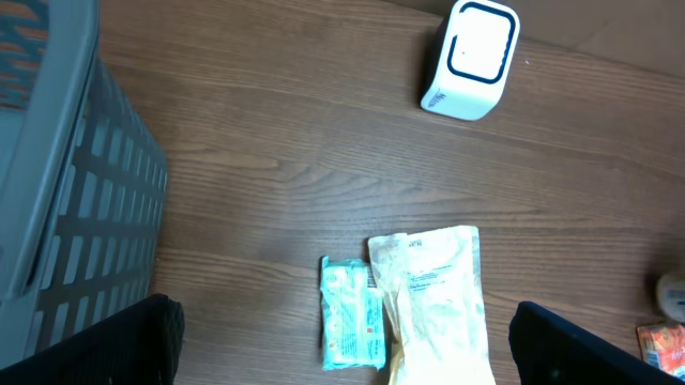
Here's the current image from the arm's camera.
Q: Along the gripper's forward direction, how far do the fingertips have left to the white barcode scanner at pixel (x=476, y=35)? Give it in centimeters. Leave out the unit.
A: 38.4
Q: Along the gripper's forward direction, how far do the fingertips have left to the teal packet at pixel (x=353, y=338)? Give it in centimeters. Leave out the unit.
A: 20.7
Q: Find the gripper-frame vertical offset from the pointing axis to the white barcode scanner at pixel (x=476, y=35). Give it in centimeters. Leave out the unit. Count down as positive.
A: -6.0
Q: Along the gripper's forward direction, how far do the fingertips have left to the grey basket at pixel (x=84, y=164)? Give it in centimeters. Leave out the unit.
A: 10.0
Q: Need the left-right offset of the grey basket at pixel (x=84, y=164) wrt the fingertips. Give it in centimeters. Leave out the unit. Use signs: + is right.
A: -13.8
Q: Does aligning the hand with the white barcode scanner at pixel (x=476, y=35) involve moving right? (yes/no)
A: Yes.
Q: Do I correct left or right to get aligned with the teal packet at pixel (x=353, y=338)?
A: right
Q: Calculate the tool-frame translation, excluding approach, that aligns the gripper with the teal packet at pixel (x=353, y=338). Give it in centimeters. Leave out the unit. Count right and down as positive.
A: 1.1, 24.5
